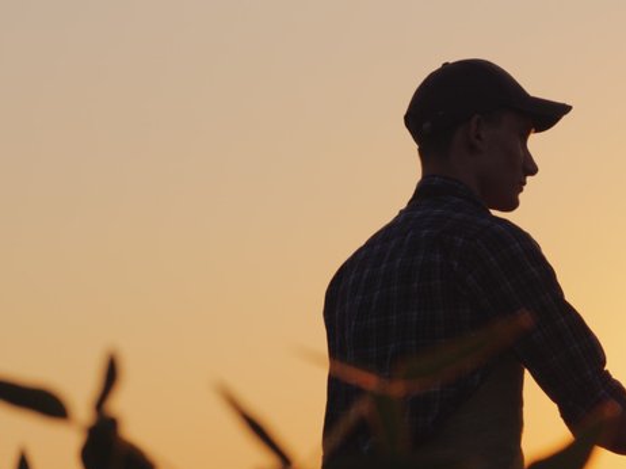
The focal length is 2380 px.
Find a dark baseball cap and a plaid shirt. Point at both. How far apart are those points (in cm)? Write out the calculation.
Dark baseball cap: pixel (473, 98), depth ≈ 432.0 cm
Plaid shirt: pixel (451, 304), depth ≈ 408.8 cm
Difference across the image ≈ 38.2 cm
Depth difference = 432.0 - 408.8 = 23.2 cm
Distance = √(difference across the image² + depth difference²) = √(38.2² + 23.2²) = 44.7 cm
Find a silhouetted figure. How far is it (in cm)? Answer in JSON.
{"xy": [458, 300], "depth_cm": 409.7}
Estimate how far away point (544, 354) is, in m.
4.22
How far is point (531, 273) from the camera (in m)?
4.15
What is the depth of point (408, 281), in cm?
406.4
